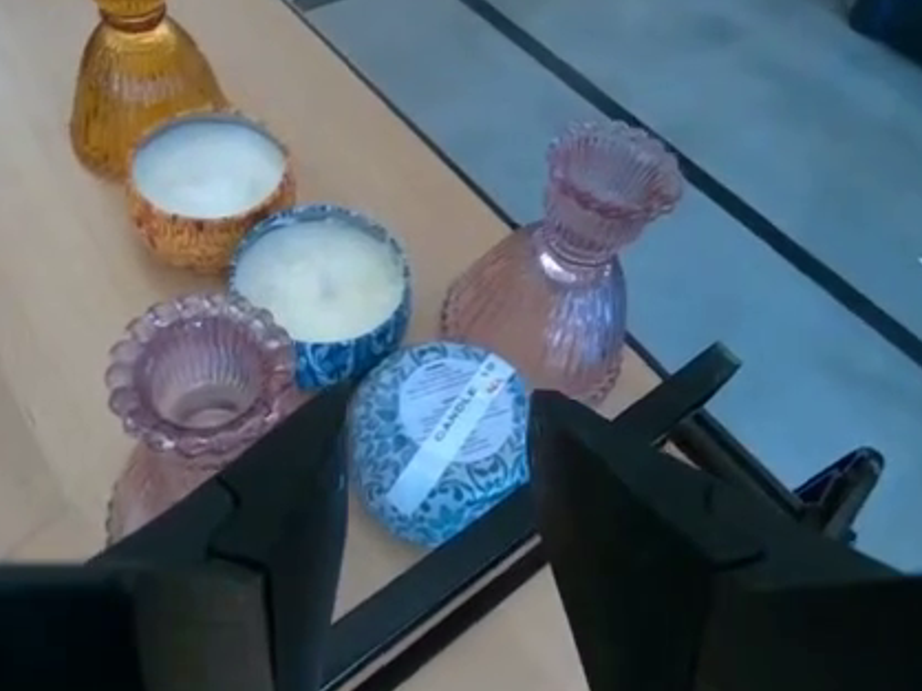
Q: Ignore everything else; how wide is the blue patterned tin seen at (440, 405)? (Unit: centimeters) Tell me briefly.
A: Maybe 5.9 centimeters.
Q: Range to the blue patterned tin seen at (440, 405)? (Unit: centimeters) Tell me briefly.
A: Roughly 21.1 centimeters.
